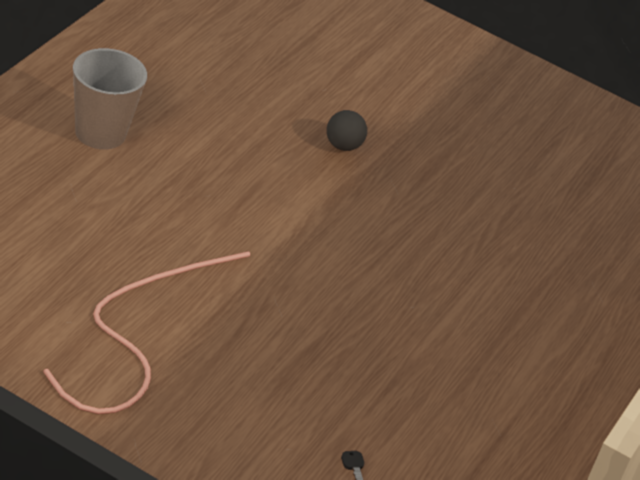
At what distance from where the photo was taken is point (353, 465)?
166.9 centimetres

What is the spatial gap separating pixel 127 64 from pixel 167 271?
24.1 centimetres

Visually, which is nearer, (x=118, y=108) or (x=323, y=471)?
(x=323, y=471)

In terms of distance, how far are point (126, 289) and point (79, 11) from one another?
70.00 inches

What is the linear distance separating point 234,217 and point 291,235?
2.33 inches

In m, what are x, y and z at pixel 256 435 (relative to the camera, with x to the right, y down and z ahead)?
(-0.056, 0.171, 1.678)

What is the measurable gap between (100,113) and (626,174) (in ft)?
1.899

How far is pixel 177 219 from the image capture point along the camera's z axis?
1.869 metres

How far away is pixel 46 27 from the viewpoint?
341.9cm

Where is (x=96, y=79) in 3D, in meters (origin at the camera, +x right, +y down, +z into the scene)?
(-0.225, -0.162, 1.931)

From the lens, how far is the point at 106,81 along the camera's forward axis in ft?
6.349

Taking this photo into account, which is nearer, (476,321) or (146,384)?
(146,384)

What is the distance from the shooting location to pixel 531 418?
1.761 metres

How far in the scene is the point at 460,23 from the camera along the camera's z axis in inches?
87.38

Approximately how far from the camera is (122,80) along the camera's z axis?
6.337 ft

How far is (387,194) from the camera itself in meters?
1.961

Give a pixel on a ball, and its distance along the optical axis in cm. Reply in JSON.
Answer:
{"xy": [346, 130], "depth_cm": 197.0}
